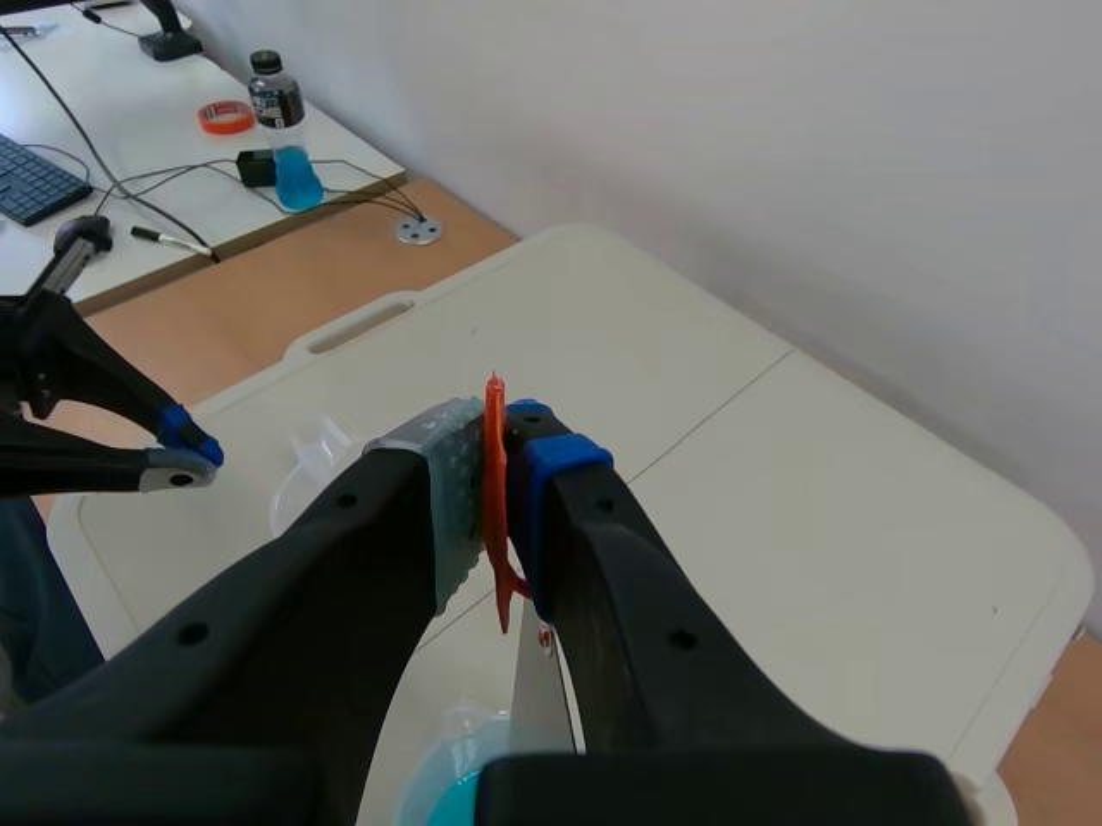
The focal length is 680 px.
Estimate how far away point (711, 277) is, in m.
0.80
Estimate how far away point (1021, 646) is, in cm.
42.5
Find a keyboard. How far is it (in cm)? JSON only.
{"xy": [37, 188], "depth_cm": 103.5}
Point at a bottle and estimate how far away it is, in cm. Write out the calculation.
Position in the image: (272, 90)
Edges: (264, 50), (304, 208)
Apparent size = sqrt((304 - 264)^2 + (208 - 50)^2) = 163 px
Actual size: about 22.7 cm
Depth = focal length * actual size / apparent size = 680 * 22.7 / 163 = 94.7 cm
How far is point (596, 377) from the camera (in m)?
0.56
